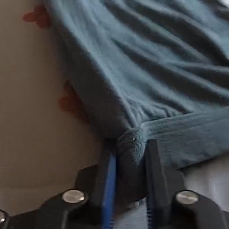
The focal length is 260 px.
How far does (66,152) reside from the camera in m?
0.133

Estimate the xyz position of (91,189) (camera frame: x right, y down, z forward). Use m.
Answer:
(-0.008, 0.025, 0.084)

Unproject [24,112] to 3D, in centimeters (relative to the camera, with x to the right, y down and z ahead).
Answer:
(-5.1, 0.0, 14.1)

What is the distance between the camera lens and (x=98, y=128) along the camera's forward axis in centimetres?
13.9

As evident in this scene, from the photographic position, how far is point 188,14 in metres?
0.216

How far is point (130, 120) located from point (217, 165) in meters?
0.064

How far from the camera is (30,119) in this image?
0.140 m

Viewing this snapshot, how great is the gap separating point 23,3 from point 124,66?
11.5 centimetres

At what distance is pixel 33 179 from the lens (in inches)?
4.73

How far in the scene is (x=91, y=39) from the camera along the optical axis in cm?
17.4

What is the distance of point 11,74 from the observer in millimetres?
155

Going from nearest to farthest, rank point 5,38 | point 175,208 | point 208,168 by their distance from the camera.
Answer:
point 175,208 → point 208,168 → point 5,38

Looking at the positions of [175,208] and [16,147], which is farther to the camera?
[16,147]

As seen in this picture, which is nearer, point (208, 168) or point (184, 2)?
point (208, 168)

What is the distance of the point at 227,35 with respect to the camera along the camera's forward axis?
0.209 metres

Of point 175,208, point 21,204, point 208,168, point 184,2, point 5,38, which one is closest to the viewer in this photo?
point 175,208

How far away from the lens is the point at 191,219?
71mm

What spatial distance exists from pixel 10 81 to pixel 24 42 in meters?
0.039

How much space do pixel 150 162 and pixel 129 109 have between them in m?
0.034

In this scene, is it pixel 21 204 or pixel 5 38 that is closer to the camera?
pixel 21 204

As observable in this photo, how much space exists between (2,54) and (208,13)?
193mm

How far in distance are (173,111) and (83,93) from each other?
0.176 ft

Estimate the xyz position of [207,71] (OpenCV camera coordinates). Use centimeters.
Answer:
(6.5, -3.0, 17.3)
